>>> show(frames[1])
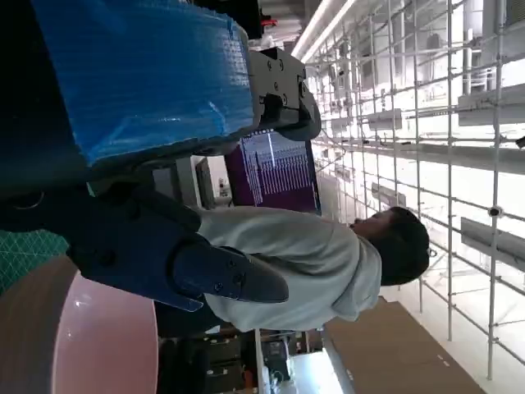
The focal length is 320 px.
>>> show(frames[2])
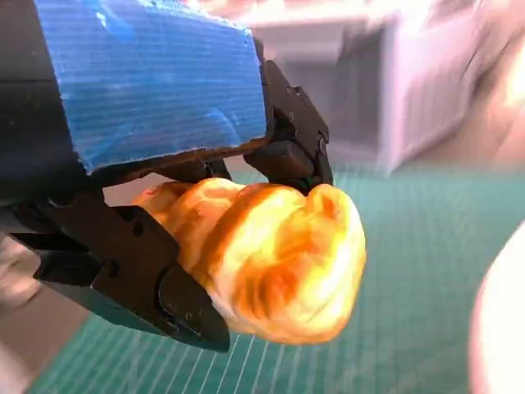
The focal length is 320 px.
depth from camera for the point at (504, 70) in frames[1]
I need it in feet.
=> 8.2
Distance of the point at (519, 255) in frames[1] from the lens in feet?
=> 8.6
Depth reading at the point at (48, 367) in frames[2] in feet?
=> 0.7
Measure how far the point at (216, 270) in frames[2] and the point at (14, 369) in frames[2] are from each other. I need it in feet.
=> 0.7
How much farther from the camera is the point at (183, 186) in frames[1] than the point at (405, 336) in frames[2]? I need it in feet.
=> 3.0
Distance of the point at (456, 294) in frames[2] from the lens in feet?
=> 0.7
